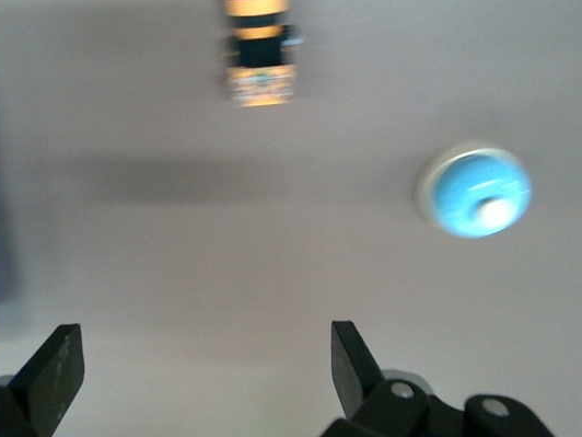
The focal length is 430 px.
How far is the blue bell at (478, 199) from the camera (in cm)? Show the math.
Actual span ≈ 6.3 cm
Opposite edges: (447, 151), (500, 232)
Span in pixels = sqrt((500 - 447)^2 + (232 - 151)^2) = 97 px
Depth = focal length * actual span / span in pixels = 430 * 6.3 / 97 = 27.9 cm
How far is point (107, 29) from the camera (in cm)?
26.8
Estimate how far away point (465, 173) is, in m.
0.28
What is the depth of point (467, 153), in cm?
28.8
